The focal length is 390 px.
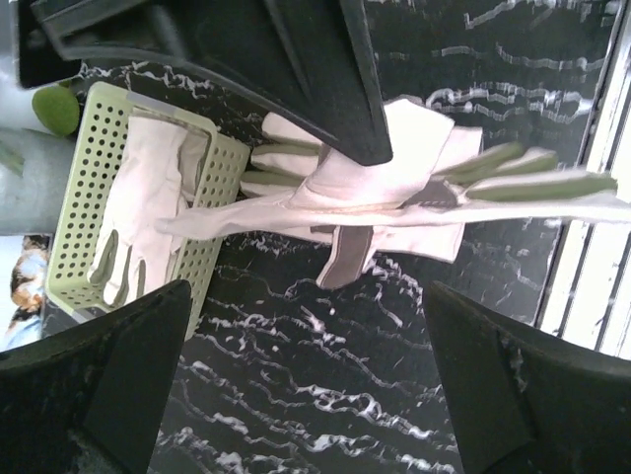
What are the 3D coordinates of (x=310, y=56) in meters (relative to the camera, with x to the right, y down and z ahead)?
(0.001, -0.060, 0.127)

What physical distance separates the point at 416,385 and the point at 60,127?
2.040 feet

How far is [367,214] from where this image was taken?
174 mm

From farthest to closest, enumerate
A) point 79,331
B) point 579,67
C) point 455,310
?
point 579,67 > point 455,310 > point 79,331

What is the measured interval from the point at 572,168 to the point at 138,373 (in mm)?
386

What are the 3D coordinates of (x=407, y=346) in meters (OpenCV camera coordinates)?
(0.106, 0.112, 0.410)

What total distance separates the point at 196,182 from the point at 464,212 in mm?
364

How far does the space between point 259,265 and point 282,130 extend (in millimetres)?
163

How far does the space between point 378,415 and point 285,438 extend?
127 millimetres

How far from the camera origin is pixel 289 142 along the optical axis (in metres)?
0.445

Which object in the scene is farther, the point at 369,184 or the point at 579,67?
the point at 579,67

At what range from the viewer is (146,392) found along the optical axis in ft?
0.361

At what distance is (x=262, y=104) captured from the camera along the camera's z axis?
5.39 inches

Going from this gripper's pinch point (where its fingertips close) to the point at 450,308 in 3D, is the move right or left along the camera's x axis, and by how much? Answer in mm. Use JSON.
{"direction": "right", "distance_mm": 46}

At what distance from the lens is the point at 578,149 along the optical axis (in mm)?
343

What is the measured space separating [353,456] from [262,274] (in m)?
0.236

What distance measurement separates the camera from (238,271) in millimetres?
493

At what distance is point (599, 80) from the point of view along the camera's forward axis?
1.099ft

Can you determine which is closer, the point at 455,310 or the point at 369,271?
the point at 455,310

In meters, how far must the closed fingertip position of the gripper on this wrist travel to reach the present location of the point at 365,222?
0.046

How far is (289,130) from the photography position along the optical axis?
1.451 ft

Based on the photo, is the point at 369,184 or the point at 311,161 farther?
the point at 311,161

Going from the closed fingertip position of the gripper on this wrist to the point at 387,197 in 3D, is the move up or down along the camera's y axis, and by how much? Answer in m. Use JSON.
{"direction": "up", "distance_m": 0.037}

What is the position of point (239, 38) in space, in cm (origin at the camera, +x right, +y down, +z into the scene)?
(-2.3, -6.7, 12.8)

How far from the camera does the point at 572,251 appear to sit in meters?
0.347

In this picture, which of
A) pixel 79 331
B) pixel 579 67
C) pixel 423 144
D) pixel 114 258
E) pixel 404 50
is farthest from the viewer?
pixel 114 258

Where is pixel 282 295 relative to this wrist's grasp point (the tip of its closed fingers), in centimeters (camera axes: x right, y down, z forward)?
(-3.0, 4.8, 31.9)
